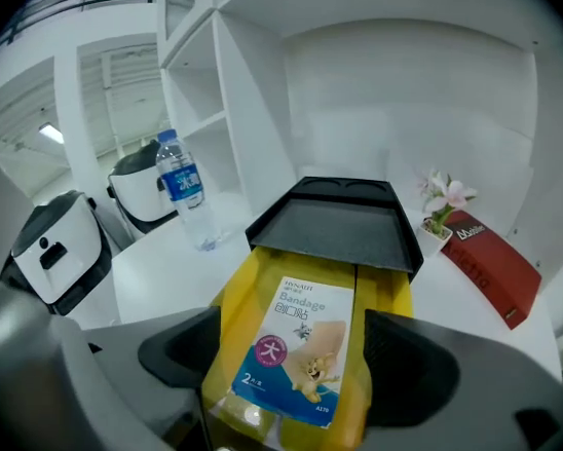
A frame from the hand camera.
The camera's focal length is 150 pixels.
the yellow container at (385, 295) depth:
0.16 metres
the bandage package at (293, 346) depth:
0.12 metres
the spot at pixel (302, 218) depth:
0.24 metres
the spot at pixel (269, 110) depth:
0.35 metres
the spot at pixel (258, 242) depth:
0.21 metres
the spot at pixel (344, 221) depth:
0.22 metres
